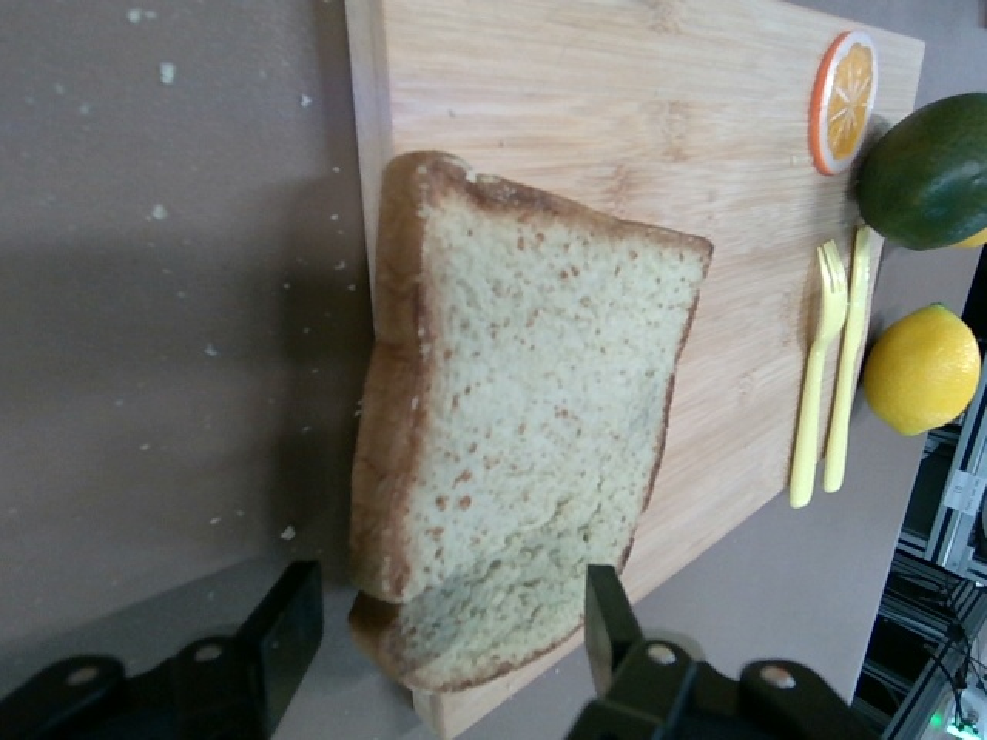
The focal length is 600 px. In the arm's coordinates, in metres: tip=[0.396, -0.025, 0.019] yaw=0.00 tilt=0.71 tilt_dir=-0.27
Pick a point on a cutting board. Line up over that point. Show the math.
Cutting board: at (727, 185)
Going straight down, the gripper lands at: (458, 589)
Error right in the picture ≈ 0.138 m
Error up in the picture ≈ 0.106 m
Picture right, in the arm's axes = (cos(yaw), sin(yaw)) = (cos(0.00), sin(0.00)) = (1.000, 0.000)
Picture up, in the arm's axes = (-sin(yaw), cos(yaw)) = (0.000, 1.000)
Move = error right × picture right + error up × picture up = 0.138 × (1.000, 0.000) + 0.106 × (0.000, 1.000) = (0.138, 0.106) m
Goal = tip + move = (0.396, -0.025) + (0.138, 0.106) = (0.534, 0.081) m
Length of the move = √(0.138² + 0.106²) = 0.174 m
Already lined up (within 0.02 m)? 0.174 ≥ 0.02, so no
